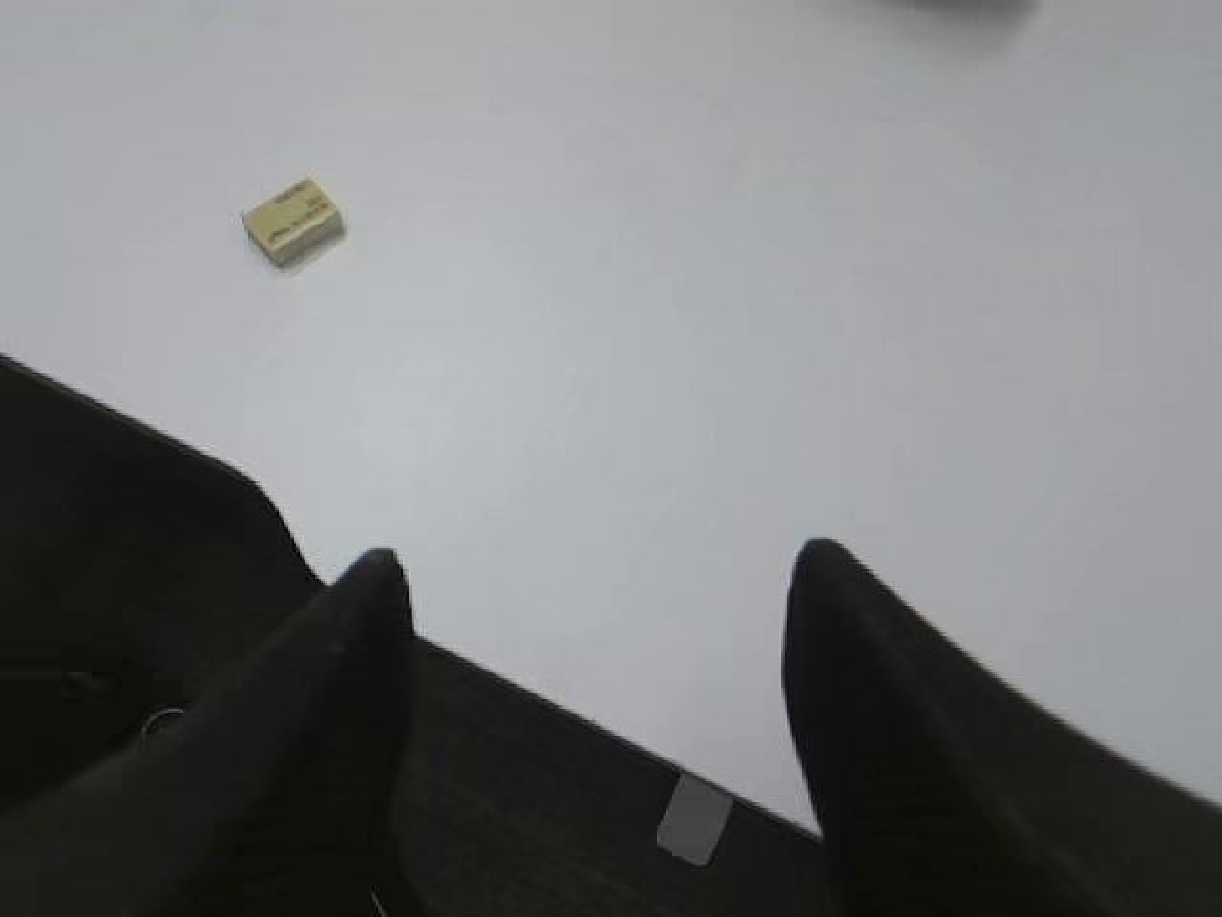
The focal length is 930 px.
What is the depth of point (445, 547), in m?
0.34
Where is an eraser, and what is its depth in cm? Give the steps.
Pixel: (298, 218)
Endpoints: (259, 243), (329, 201)
Size in the image = sqrt((329 - 259)**2 + (243 - 201)**2) = 82 px
Real size ~ 3.1 cm
Distance = focal length * real size / size in the image = 930 * 3.1 / 82 = 35.2 cm
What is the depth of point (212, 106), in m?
0.39
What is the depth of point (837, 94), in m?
0.43
